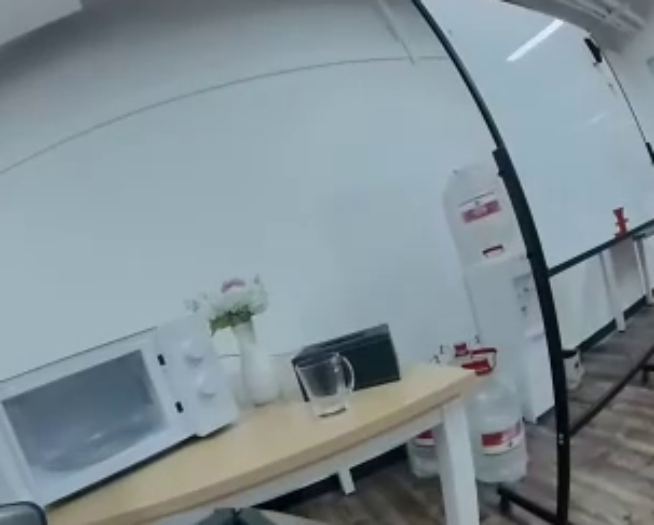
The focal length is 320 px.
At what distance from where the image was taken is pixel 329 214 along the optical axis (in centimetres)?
166.3

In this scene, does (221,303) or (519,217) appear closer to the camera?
(221,303)

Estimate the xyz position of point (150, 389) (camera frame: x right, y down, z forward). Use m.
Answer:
(-0.409, 0.289, 0.641)

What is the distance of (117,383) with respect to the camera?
2.054ft

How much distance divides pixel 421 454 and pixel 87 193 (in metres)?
2.037

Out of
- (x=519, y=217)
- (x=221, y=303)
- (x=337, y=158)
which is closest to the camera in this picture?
(x=221, y=303)

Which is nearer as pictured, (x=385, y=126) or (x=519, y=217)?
(x=519, y=217)

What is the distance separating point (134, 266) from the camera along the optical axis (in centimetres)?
131.2

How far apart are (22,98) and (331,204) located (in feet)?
6.002

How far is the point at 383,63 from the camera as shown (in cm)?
202.9

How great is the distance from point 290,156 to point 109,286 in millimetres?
1083

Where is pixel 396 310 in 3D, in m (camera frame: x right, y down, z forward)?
(0.349, 0.228, 1.665)

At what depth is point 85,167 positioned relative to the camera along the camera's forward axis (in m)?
1.347

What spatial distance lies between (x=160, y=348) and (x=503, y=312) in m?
1.627

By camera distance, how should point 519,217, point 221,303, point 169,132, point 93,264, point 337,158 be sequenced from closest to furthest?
point 221,303 → point 519,217 → point 93,264 → point 169,132 → point 337,158

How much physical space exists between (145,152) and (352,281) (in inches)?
47.08

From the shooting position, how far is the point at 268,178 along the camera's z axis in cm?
161.1

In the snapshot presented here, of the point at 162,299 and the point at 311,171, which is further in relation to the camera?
the point at 311,171

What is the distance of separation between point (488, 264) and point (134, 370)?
165.9cm

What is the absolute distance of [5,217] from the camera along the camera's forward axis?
1.160 metres

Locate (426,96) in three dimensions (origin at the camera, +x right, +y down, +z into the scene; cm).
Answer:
(63.6, -103.5, 206.8)

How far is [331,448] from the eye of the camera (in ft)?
1.430

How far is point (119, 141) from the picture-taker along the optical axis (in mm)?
1431
